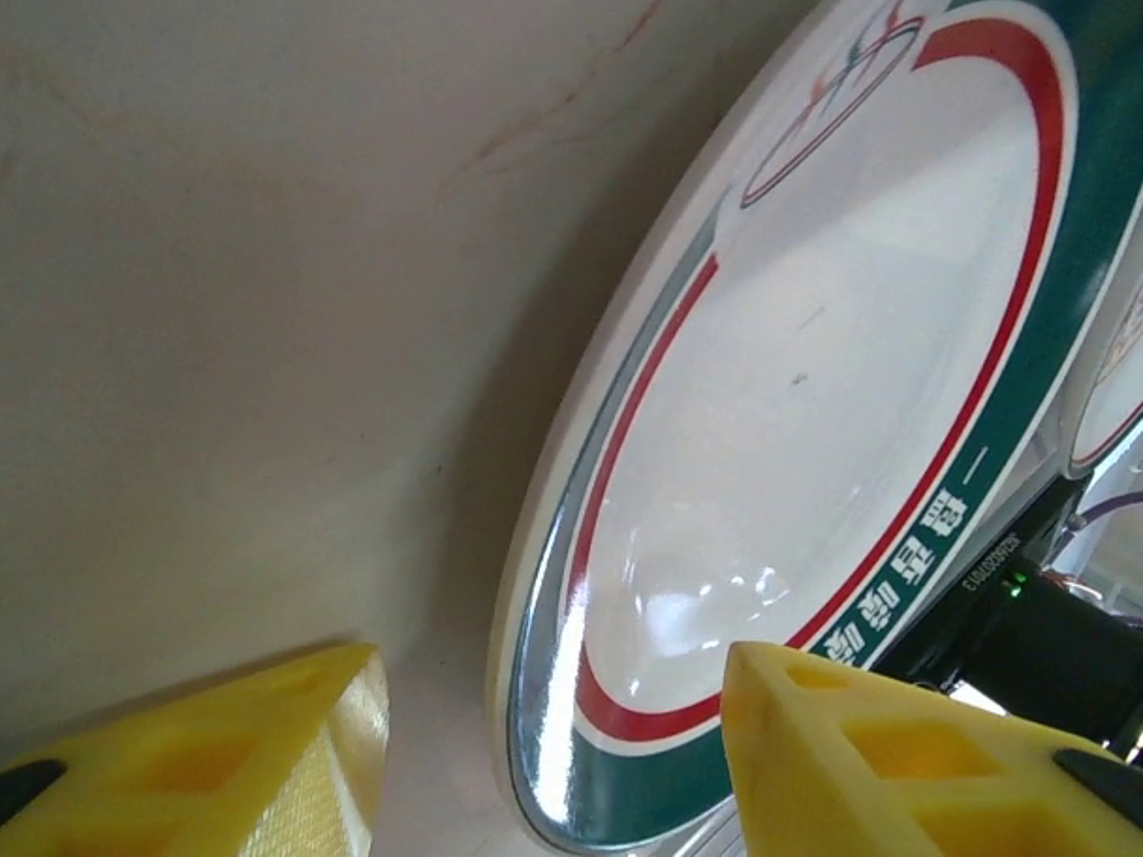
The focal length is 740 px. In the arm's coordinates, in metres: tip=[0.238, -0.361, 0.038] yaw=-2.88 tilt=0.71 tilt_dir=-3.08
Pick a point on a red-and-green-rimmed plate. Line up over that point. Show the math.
Red-and-green-rimmed plate: pixel (845, 326)
Going straight down, the gripper lands at: (520, 645)
Error right in the picture ≈ 0.078 m
Error up in the picture ≈ 0.018 m
Picture right, in the arm's axes = (cos(yaw), sin(yaw)) = (cos(-2.88), sin(-2.88)) = (-0.966, -0.259)
Picture up, in the arm's axes = (-sin(yaw), cos(yaw)) = (0.259, -0.966)
Move = error right × picture right + error up × picture up = 0.078 × (-0.966, -0.259) + 0.018 × (0.259, -0.966) = (-0.071, -0.038) m
Goal = tip + move = (0.238, -0.361) + (-0.071, -0.038) = (0.167, -0.399) m
Distance to move = √((-0.071)² + (-0.038)²) = 0.081 m
Already lined up (within 0.02 m)? 0.081 ≥ 0.02, so no
